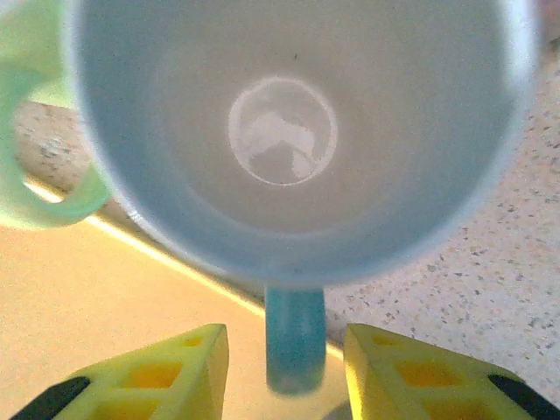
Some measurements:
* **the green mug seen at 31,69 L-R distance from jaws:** 5.4 centimetres to the left.
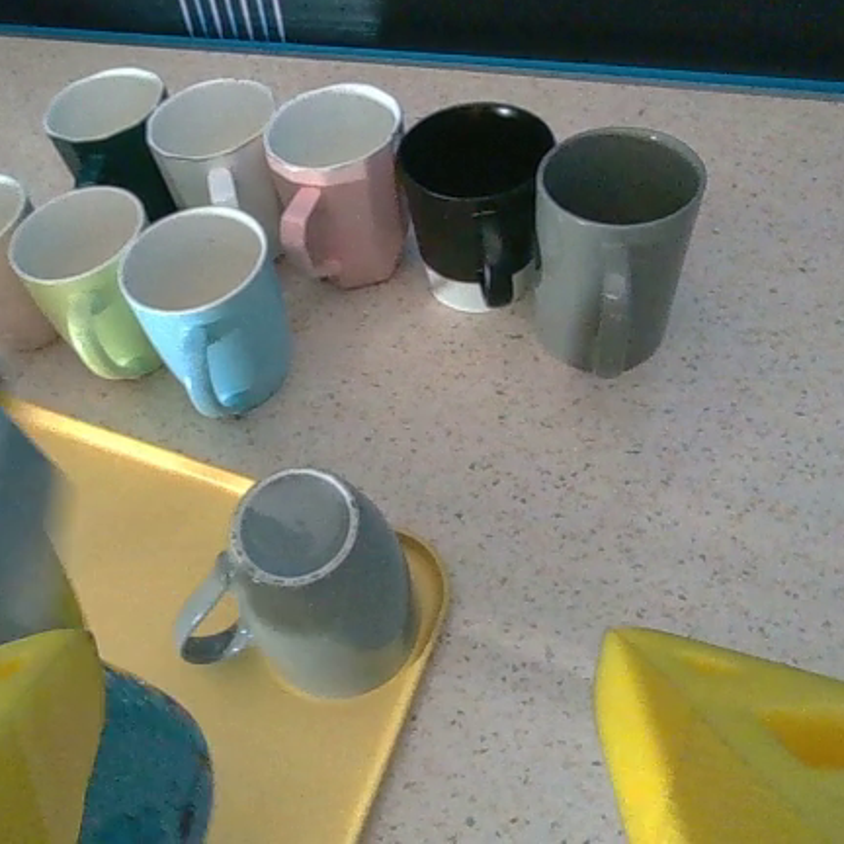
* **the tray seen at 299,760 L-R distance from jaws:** 1.8 centimetres to the left.
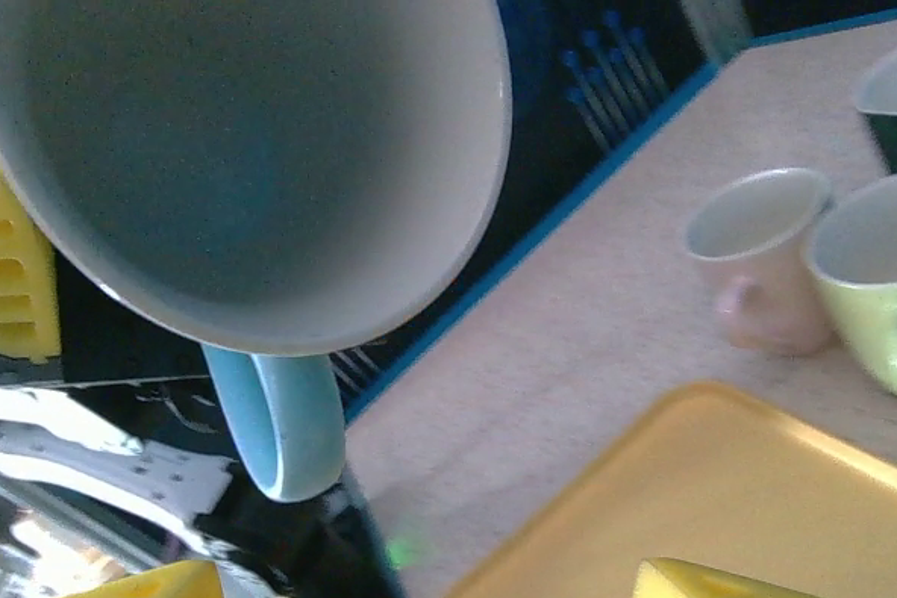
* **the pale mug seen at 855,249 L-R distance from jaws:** 22.6 centimetres to the right.
